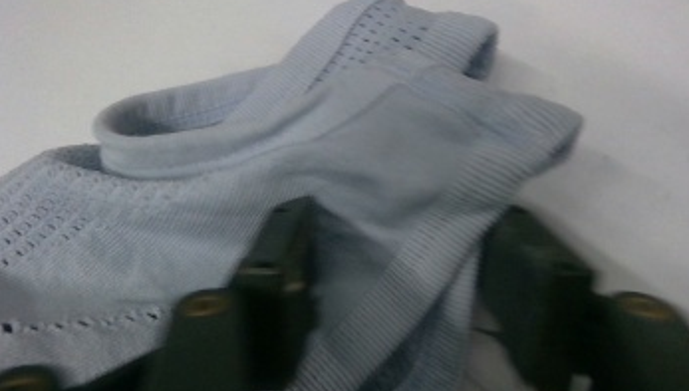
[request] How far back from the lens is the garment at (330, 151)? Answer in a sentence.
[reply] That's 9.5 centimeters.
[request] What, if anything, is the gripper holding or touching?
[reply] Apparently a light blue knitted fabric
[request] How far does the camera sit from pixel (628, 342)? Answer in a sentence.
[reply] I'd say 5.9 centimeters.
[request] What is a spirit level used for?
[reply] A spirit level is used to check whether a surface is perfectly horizontal or vertical.
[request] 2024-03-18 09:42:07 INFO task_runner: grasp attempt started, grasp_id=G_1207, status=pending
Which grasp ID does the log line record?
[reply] The log line records the grasp ID G_1207.
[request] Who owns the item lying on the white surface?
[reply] I can't tell who owns it from a photo.
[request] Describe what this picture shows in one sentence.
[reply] A light blue knitted garment with ribbed edges and small holes in its pattern lies on a white surface, with dark gripper fingers in front of it.
